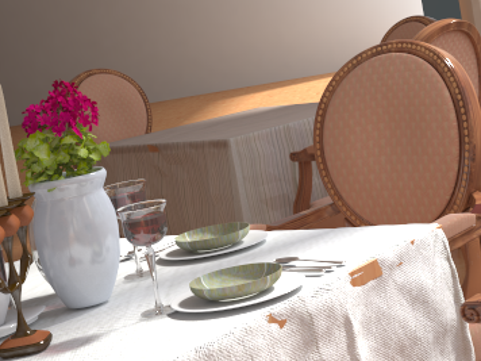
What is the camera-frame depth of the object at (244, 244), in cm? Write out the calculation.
Edge pixels: (158, 259), (267, 236)
Real span parallel to the image plane ≈ 17.3 cm
Apparent span = sqrt((267 - 158)^2 + (259 - 236)^2) = 111 px
Focal length ≈ 1200 px
Depth = focal length * real span / apparent span = 1200 * 17.3 / 111 = 187.0 cm
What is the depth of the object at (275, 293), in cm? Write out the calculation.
Edge pixels: (171, 310), (302, 282)
Real span parallel to the image plane ≈ 16.8 cm
Apparent span = sqrt((302 - 171)^2 + (310 - 282)^2) = 134 px
Depth = focal length * real span / apparent span = 1200 * 16.8 / 134 = 150.4 cm
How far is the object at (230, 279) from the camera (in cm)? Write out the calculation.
Edge pixels: (189, 288), (281, 271)
Real span parallel to the image plane ≈ 11.8 cm
Apparent span = sqrt((281 - 189)^2 + (288 - 271)^2) = 94 px
Depth = focal length * real span / apparent span = 1200 * 11.8 / 94 = 150.6 cm
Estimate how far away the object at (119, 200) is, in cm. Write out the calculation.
Edge pixels: (135, 178), (139, 277)
Real span parallel to the image plane ≈ 14.3 cm
Apparent span = sqrt((139 - 135)^2 + (277 - 178)^2) = 99 px
Depth = focal length * real span / apparent span = 1200 * 14.3 / 99 = 173.3 cm
